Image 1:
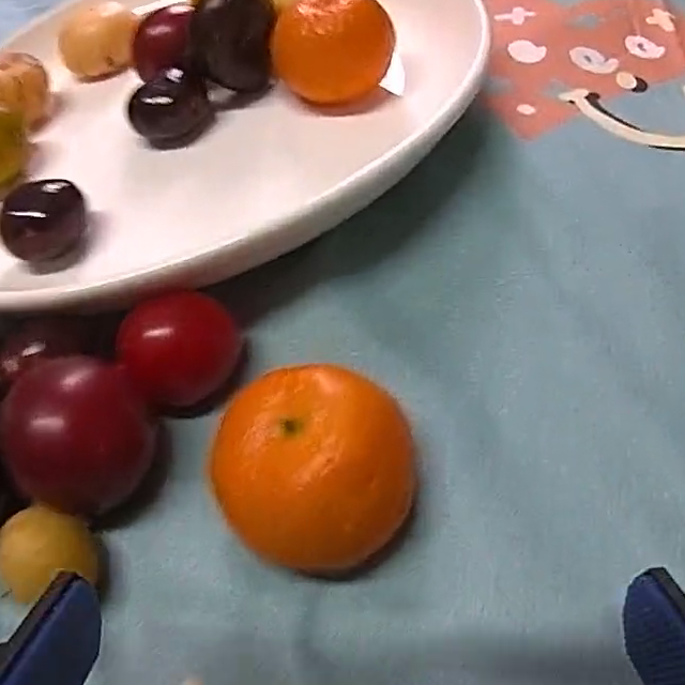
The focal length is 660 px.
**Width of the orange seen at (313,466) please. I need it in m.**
0.044 meters

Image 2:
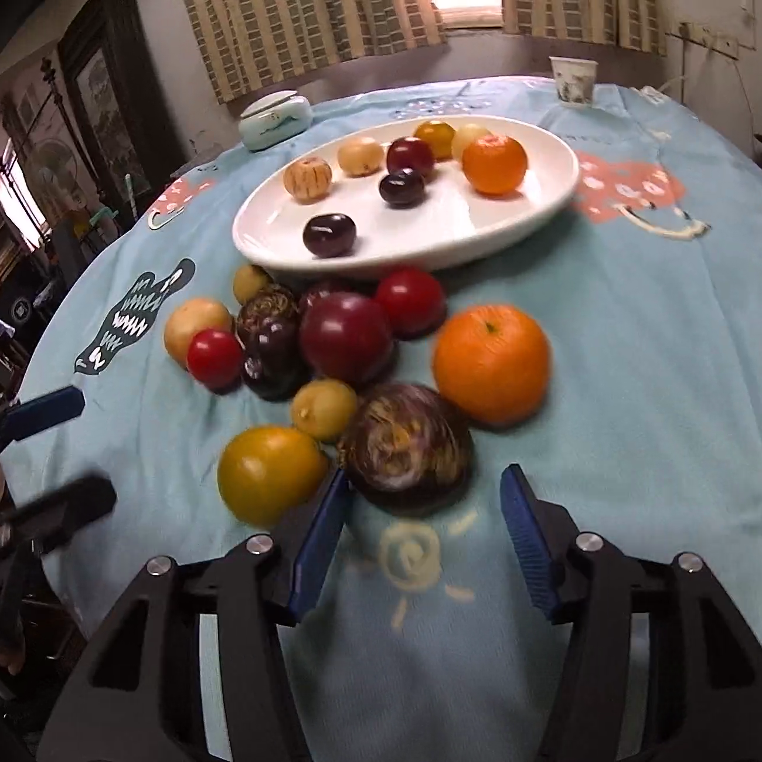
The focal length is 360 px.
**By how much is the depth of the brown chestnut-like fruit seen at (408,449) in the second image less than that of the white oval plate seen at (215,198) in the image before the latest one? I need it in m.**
0.104 meters

